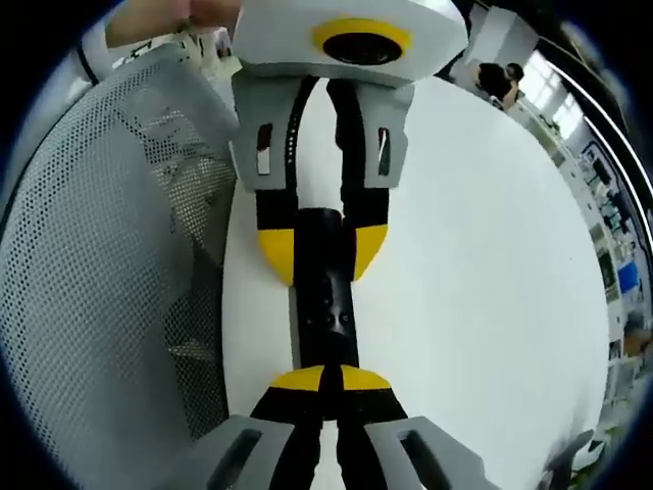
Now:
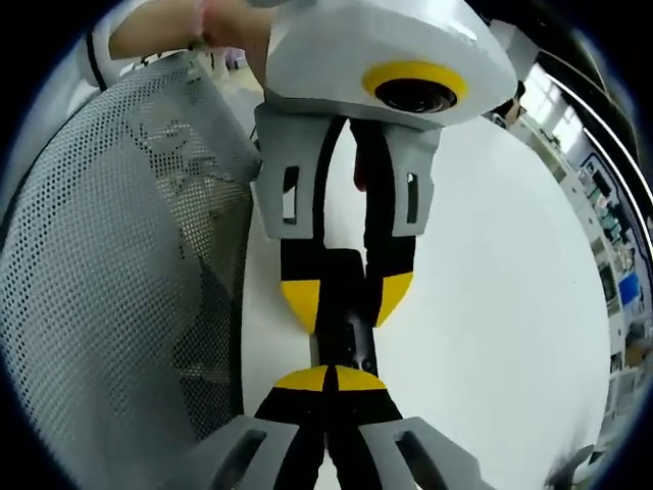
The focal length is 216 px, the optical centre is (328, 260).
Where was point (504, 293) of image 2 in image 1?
[495, 260]
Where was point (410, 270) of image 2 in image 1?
[384, 222]
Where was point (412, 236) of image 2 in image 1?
[385, 188]
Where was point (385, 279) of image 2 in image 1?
[357, 229]
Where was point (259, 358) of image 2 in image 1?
[241, 317]
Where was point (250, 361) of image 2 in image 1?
[232, 321]
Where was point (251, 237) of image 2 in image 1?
[236, 203]
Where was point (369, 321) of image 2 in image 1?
[347, 274]
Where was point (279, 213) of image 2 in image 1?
[254, 168]
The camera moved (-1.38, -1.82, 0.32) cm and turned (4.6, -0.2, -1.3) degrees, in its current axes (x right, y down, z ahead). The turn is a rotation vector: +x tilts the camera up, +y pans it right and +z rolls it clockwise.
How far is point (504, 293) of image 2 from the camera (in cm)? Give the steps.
Same point in image 1: (495, 260)
Lens distortion: too large to triangulate
Estimated depth ≈ 18.2 cm
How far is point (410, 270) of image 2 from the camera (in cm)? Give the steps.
Same point in image 1: (384, 222)
Lens distortion: small
Without the rotation = (384, 222) rotated by (-4.6, 0.2, 1.3) degrees = (385, 241)
Parallax in y = 241 − 270 = -29 px
Pixels from centre = 241 − 260 = -19 px
Depth = (focal length × move down − pixels from centre × move ahead) / parallax = (216 × (-1.82) − (-19) × 0.32) / (-29) = (-393.12 − (-6.08)) / (-29) = -387.04 / (-29) = 13.3 cm
